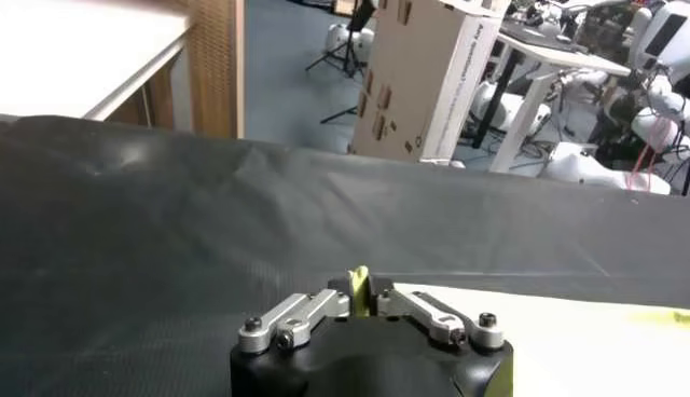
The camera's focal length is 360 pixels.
**what is distance of pixel (247, 250) to the camera
Reply in plain English.**
From the lens, pixel (247, 250) is about 24.4 centimeters away.

**How far off is pixel (606, 259) from pixel (510, 205)? Reply in plain English.**
A string stretched from pixel (510, 205) to pixel (606, 259) would measure 9.2 centimeters.

**From the camera's point of view, which is nearer: pixel (447, 54) or pixel (205, 347)? Reply in plain English.**
Of pixel (447, 54) and pixel (205, 347), the shallower in depth is pixel (205, 347).

**Answer this for the image: pixel (469, 55) closer to the camera than pixel (233, 167)?**
No.

**is pixel (606, 259) further away than 60 centimeters from cam**
No.

**Where along the depth axis is pixel (510, 205), counting from the camera? Reply in plain English.**
Measured from the camera, pixel (510, 205) is 35.4 centimeters away.

